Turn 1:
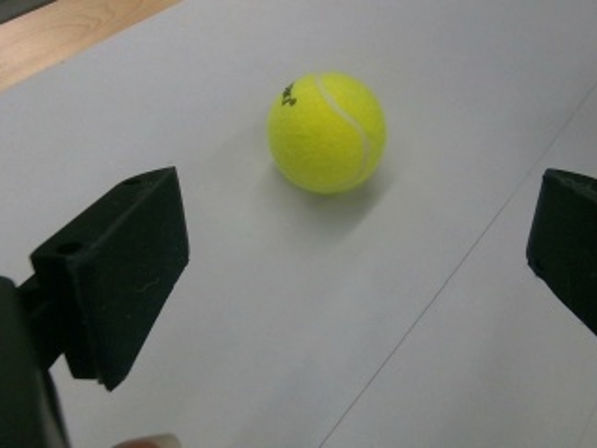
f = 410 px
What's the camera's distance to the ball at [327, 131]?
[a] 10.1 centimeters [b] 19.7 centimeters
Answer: b
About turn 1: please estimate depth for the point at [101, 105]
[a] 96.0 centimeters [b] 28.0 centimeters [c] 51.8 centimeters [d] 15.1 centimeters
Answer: b
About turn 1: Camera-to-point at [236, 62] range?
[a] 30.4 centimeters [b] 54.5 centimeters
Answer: a
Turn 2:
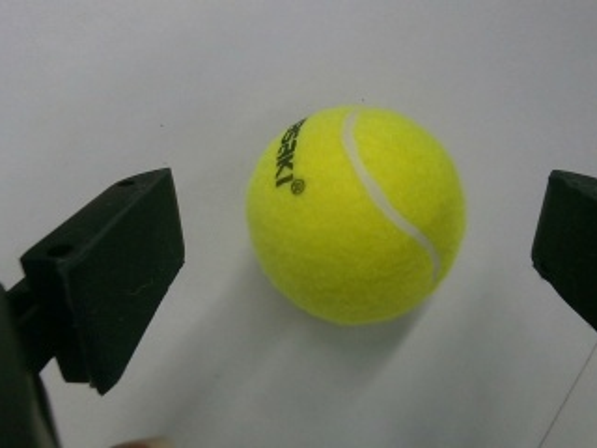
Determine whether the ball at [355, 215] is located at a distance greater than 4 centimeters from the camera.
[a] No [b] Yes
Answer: b
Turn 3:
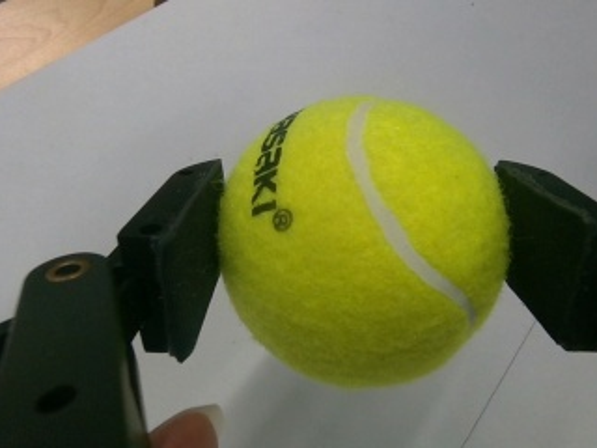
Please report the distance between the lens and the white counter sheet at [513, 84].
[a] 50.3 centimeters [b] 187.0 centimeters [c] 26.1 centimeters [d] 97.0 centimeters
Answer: c
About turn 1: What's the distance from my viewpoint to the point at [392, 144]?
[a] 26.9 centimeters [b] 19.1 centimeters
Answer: a
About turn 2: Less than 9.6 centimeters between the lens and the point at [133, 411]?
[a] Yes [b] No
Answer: b
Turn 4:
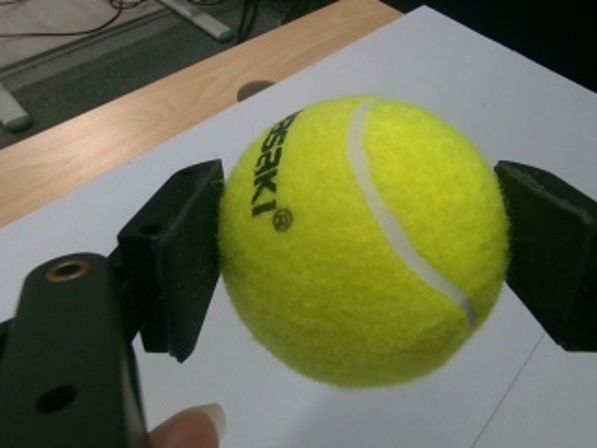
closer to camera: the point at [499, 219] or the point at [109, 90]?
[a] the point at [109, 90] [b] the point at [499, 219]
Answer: b
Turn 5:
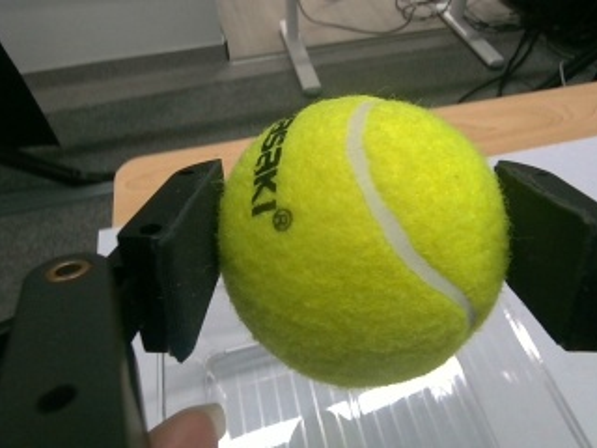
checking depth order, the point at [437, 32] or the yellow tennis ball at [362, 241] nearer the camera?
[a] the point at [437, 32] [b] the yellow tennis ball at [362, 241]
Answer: b
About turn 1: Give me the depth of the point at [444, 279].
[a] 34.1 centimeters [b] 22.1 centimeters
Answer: b
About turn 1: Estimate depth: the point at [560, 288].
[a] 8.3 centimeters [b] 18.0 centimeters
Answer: a
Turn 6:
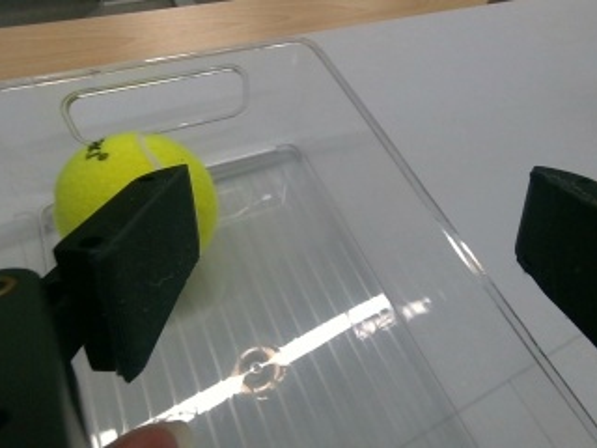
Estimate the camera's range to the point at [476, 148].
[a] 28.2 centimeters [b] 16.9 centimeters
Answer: a
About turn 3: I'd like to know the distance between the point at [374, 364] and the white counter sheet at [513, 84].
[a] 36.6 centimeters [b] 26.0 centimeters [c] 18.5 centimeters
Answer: b
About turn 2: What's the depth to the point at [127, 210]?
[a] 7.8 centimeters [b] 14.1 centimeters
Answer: a
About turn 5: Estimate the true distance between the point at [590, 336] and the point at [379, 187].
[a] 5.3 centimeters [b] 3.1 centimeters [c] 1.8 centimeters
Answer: a
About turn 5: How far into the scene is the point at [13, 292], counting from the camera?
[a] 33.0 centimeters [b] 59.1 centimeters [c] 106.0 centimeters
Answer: c
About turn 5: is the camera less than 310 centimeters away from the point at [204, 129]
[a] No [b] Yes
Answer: b
